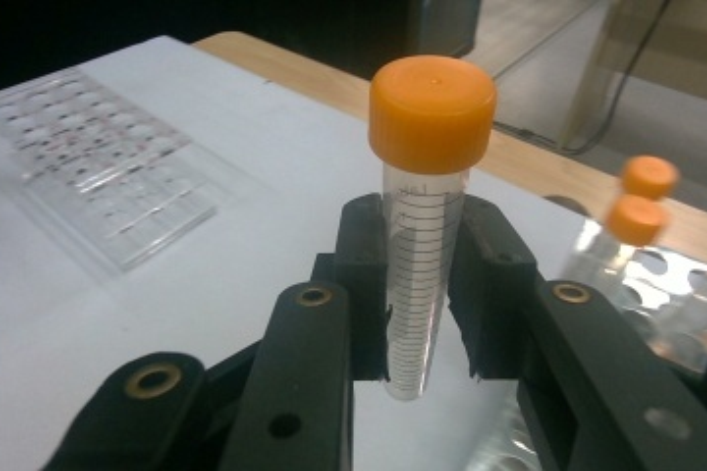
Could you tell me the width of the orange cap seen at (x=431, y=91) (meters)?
0.019 meters wide.
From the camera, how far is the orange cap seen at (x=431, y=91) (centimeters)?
6.4 centimeters from the camera.
